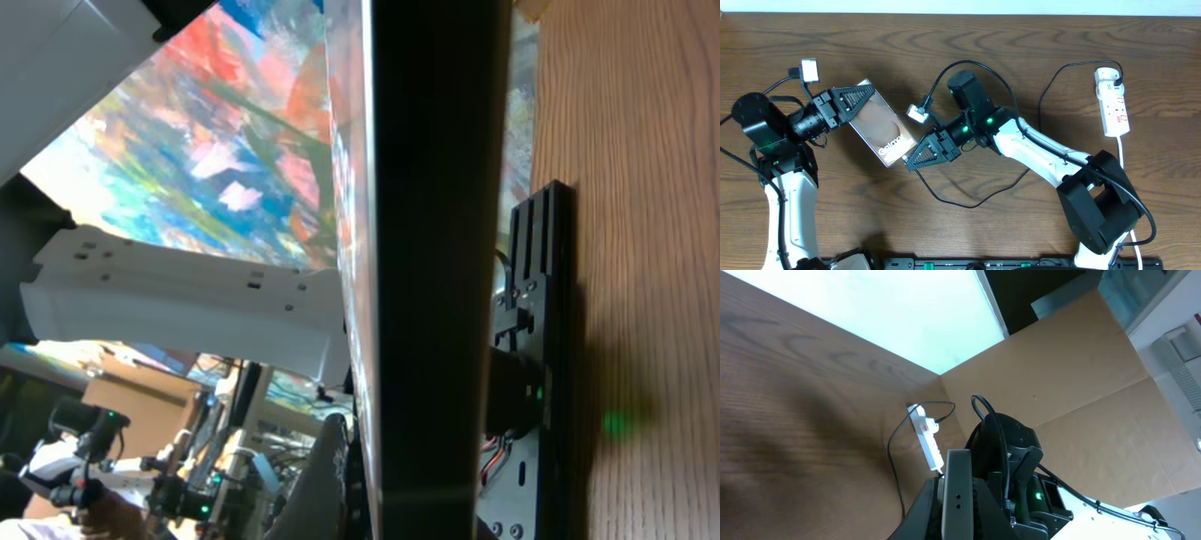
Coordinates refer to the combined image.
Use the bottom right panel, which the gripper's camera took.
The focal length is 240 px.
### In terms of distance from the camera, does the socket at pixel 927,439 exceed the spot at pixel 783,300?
Yes

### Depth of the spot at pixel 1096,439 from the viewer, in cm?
Around 94.5 centimetres.

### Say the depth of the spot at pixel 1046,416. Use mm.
Roughly 1020 millimetres.

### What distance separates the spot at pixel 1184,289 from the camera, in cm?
Close to 156.4 centimetres.

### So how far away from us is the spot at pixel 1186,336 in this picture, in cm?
It's 261.1 centimetres away.

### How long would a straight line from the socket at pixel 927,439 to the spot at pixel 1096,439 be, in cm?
About 66.1 centimetres, straight-line.

